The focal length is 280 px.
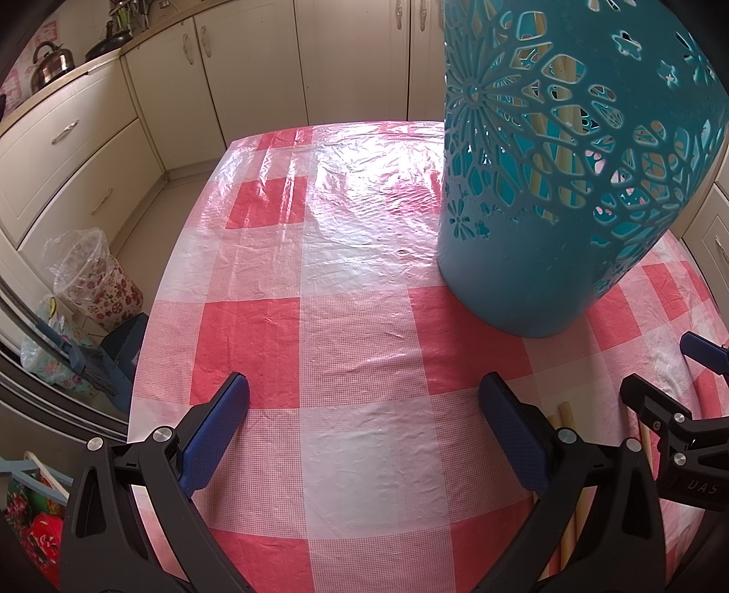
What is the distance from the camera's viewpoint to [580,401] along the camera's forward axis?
0.337 feet

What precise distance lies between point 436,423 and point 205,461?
8.8 centimetres

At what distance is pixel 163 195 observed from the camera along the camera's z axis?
0.998 metres

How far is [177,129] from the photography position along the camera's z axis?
83.5 centimetres

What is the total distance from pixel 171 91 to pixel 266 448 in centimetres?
126.5

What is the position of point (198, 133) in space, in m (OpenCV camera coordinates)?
(-0.686, -0.678, 0.875)

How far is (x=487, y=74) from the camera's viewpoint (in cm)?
5.4

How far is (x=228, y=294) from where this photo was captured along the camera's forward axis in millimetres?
140

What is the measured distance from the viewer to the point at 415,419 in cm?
10.7

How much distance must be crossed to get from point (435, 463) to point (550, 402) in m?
0.063

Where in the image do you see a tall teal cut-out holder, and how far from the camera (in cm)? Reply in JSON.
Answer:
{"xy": [560, 192], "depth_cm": 6.1}

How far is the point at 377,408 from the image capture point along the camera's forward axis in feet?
0.360

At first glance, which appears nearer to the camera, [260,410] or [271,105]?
[260,410]

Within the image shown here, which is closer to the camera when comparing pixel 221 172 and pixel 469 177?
pixel 469 177

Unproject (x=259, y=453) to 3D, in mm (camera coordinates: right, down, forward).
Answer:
(-43, 64, 97)

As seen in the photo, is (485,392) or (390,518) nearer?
(390,518)

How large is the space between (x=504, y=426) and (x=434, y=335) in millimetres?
55

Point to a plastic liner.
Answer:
[91,278]

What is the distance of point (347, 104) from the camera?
840 millimetres
